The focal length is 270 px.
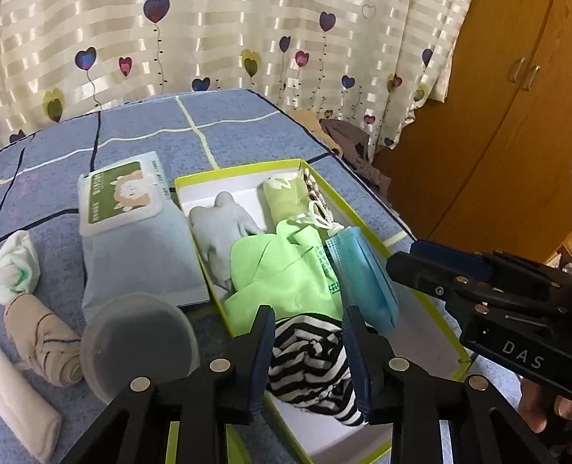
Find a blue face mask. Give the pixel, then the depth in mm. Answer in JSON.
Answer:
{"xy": [364, 274], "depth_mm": 192}

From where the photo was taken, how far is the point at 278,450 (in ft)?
0.44

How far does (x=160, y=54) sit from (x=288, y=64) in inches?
13.30

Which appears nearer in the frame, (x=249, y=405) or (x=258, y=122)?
(x=249, y=405)

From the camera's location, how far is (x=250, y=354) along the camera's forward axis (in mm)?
85

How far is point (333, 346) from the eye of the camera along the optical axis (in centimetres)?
14.6

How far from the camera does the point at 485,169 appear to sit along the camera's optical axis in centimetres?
70.3

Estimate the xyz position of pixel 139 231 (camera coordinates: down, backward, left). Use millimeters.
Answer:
(-2, -157, 96)

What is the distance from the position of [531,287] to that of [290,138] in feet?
1.21

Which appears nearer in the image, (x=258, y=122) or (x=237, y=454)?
(x=237, y=454)

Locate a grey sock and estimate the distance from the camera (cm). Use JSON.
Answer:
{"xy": [220, 231], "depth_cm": 19.6}

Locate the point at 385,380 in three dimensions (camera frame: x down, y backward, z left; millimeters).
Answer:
(46, -71, -31)

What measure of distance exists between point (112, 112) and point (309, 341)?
1.722 feet

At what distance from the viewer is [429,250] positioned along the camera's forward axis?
167mm

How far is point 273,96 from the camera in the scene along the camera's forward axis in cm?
66.9

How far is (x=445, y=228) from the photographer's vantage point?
0.90 metres

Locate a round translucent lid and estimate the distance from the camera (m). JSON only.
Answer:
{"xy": [139, 346], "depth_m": 0.120}

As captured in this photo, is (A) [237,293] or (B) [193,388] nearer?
(B) [193,388]

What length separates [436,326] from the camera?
195 millimetres

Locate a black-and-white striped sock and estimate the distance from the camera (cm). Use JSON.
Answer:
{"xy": [308, 359], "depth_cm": 14.0}

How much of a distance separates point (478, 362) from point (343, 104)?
0.88 meters

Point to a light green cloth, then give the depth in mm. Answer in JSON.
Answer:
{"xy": [273, 274], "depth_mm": 196}
